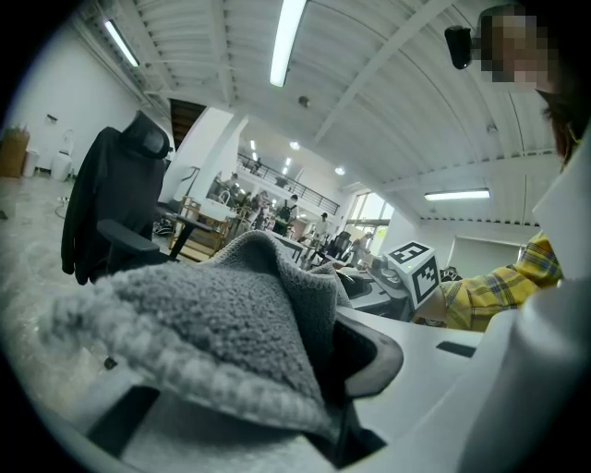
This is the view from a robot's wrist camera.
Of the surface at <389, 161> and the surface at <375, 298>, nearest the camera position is the surface at <375, 298>.
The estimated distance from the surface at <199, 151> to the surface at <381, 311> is 3.86 m.
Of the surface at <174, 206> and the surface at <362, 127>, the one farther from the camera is the surface at <174, 206>.
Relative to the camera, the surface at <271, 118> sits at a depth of 2.21 m.
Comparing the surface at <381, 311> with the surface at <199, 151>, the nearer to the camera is the surface at <381, 311>.
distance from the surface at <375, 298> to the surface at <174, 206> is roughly 3.45 m
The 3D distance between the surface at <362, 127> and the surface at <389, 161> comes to 0.88 m.
